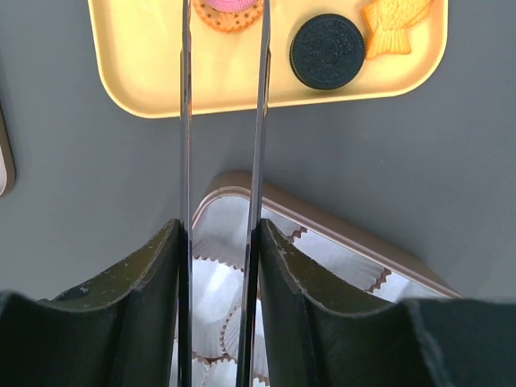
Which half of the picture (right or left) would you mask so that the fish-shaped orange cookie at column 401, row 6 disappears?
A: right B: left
A
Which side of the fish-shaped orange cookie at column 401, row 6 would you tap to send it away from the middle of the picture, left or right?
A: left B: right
A
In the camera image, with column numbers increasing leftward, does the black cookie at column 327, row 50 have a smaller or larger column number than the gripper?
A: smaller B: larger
A
